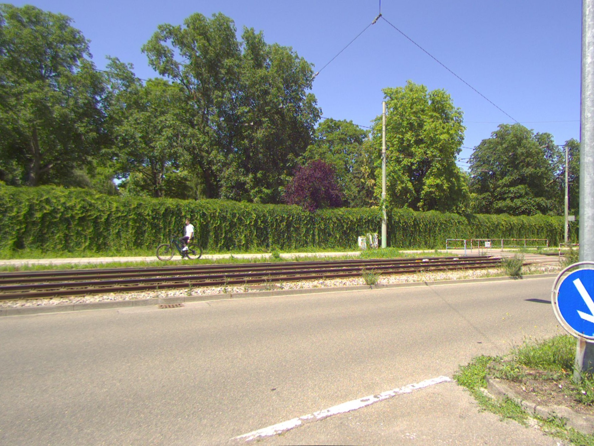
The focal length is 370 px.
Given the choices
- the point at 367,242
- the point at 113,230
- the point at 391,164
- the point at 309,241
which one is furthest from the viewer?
the point at 391,164

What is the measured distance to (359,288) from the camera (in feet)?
30.5

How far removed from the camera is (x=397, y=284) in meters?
9.88

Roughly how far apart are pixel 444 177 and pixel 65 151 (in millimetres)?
28373

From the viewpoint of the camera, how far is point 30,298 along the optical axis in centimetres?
817

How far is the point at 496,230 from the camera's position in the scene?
1302 inches

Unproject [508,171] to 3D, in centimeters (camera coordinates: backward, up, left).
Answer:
(-4295, 610, -2577)

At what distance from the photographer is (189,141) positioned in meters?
25.8

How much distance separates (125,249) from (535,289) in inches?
688

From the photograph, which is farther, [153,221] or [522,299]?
[153,221]

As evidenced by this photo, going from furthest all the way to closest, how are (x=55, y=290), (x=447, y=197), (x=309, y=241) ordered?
(x=447, y=197), (x=309, y=241), (x=55, y=290)

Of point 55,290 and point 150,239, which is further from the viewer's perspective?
point 150,239

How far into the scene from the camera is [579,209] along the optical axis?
47.4m

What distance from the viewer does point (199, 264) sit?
14651 millimetres

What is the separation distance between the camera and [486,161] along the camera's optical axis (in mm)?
48331

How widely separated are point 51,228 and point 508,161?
44902mm

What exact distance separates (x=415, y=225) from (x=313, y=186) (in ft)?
31.4

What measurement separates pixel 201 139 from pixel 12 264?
1518cm

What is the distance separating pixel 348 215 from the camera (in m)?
25.2

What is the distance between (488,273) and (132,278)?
36.4 feet

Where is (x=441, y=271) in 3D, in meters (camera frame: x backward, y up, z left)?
(-13.23, -1.73, -5.37)

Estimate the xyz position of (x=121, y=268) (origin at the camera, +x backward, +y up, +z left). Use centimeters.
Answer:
(-1348, -158, 621)

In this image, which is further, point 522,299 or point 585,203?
point 585,203
